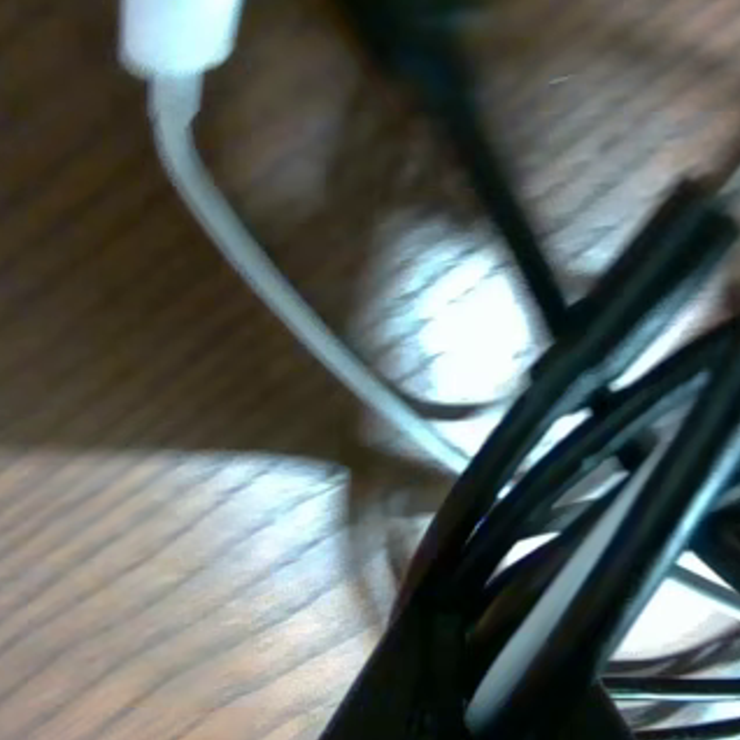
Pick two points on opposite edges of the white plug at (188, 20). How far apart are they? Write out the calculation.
Real size ≈ 1.2 cm
Edge pixels: (122, 20), (238, 20)
Apparent size = 238 - 122 = 116 px
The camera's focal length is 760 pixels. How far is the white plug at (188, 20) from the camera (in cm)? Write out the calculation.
Depth = focal length · real size / apparent size = 760 · 1.2 / 116 = 7.9 cm
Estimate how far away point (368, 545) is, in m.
0.12
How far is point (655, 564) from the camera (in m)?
0.07
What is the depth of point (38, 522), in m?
0.10
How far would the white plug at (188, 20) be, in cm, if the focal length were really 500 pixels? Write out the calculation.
Depth = focal length · real size / apparent size = 500 · 1.2 / 116 = 5.2 cm
